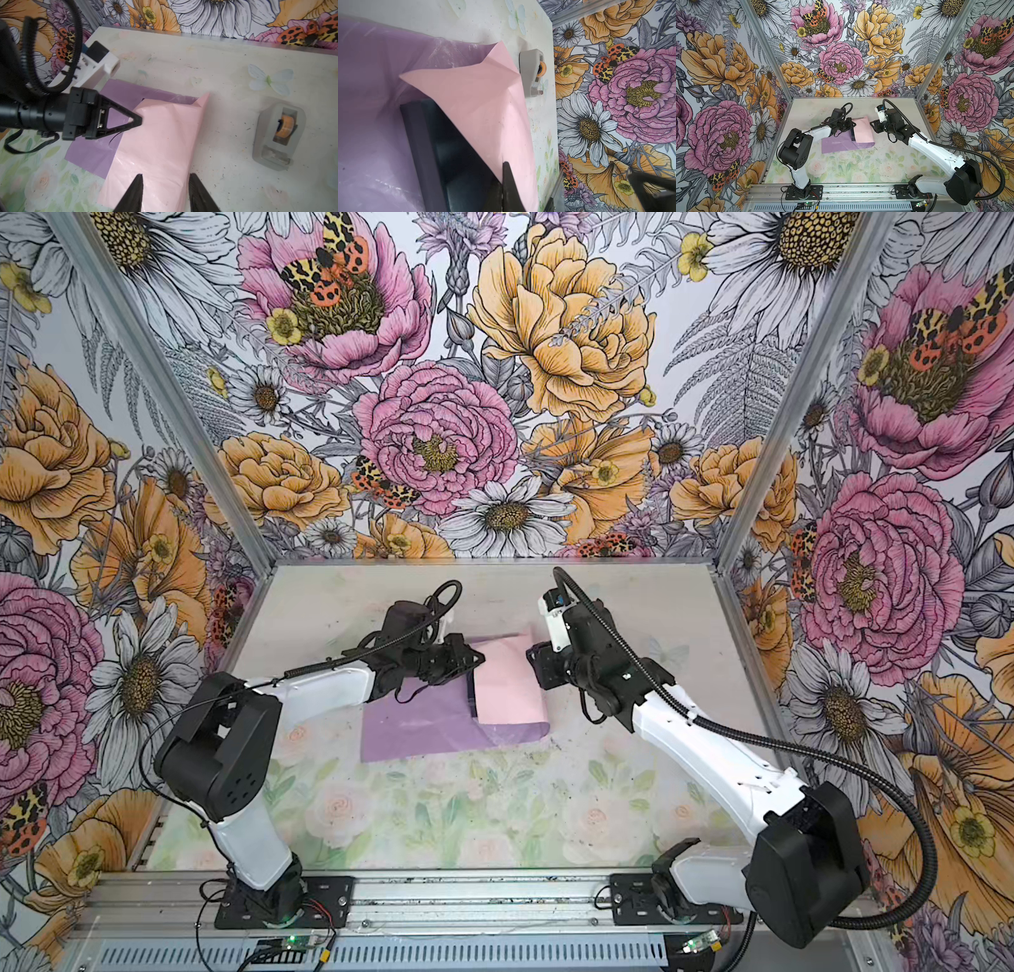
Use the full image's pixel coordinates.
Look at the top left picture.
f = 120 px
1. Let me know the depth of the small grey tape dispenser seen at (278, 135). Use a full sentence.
The small grey tape dispenser seen at (278, 135) has a depth from the camera of 0.227 m.
